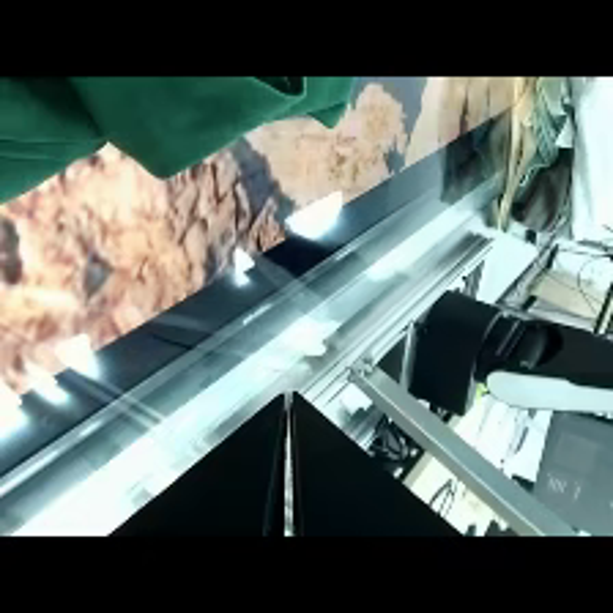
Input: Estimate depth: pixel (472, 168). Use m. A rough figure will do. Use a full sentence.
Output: The depth of pixel (472, 168) is 0.77 m.
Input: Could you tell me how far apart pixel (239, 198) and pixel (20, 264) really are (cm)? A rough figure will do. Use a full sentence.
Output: distance from pixel (239, 198) to pixel (20, 264) is roughly 16 cm
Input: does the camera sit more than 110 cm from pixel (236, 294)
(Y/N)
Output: N
